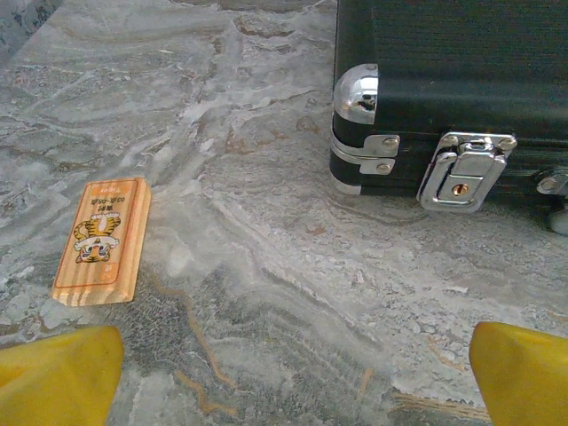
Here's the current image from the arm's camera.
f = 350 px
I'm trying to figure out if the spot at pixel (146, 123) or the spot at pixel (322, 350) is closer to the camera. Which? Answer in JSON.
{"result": "spot at pixel (322, 350)"}

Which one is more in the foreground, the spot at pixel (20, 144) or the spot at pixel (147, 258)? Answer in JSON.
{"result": "spot at pixel (147, 258)"}

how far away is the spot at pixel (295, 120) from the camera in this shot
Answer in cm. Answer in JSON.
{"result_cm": 21.5}

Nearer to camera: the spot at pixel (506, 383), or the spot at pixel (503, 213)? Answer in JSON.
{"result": "spot at pixel (506, 383)"}

